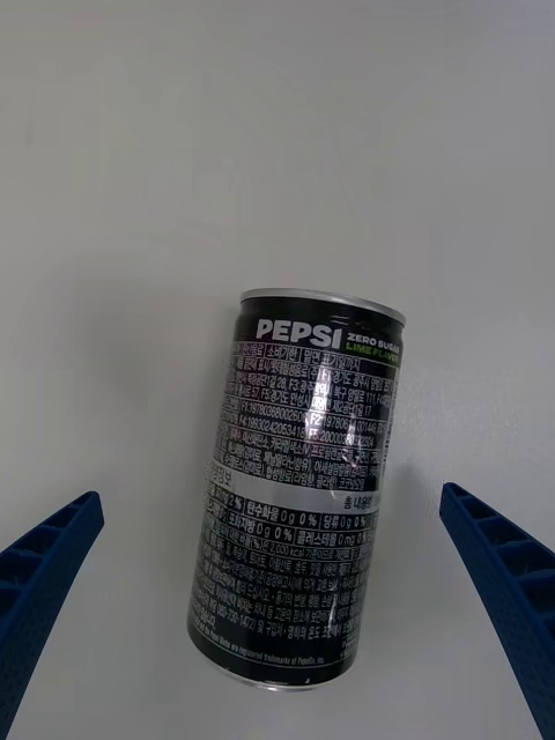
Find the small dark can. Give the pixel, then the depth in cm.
(300, 487), 11.9 centimeters

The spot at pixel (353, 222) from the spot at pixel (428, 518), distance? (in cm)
Looks like 11.0 centimeters.

